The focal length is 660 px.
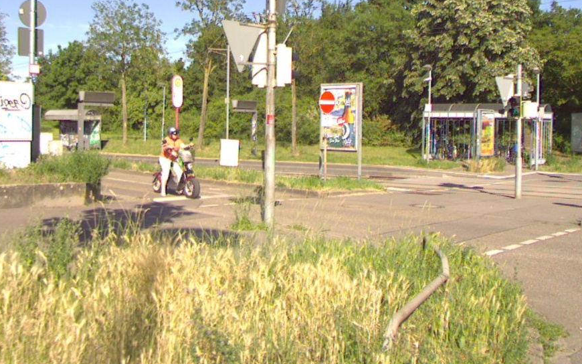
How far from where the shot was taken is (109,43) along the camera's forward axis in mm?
43138

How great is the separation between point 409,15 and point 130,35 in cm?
1906

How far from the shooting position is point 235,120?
2285 inches

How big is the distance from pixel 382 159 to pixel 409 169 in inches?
147

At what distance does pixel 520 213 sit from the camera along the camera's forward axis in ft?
45.8

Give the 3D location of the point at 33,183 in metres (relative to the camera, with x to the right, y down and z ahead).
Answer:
(-4.21, 0.04, 10.48)

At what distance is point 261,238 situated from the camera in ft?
30.5

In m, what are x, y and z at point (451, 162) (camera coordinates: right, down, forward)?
(7.09, -0.87, 30.83)

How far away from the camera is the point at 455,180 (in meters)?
24.4

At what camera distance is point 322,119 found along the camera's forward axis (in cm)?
1715

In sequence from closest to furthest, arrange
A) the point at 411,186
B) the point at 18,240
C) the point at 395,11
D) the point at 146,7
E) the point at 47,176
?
1. the point at 18,240
2. the point at 47,176
3. the point at 411,186
4. the point at 146,7
5. the point at 395,11

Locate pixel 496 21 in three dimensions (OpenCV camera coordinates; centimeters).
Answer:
(1105, -843, 3730)

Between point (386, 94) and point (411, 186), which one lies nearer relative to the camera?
point (411, 186)

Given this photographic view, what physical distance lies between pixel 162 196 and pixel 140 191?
48.0 inches

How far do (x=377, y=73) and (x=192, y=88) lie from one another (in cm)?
2819

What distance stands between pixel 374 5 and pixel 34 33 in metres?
36.1

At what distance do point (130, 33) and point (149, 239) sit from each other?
37.5 meters

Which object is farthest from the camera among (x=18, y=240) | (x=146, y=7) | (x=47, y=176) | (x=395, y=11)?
(x=395, y=11)

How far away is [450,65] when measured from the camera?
38.7 metres

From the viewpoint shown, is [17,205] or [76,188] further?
[76,188]

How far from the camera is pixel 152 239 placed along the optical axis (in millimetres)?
8507

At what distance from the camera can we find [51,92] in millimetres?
75920

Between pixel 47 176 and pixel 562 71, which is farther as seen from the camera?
pixel 562 71
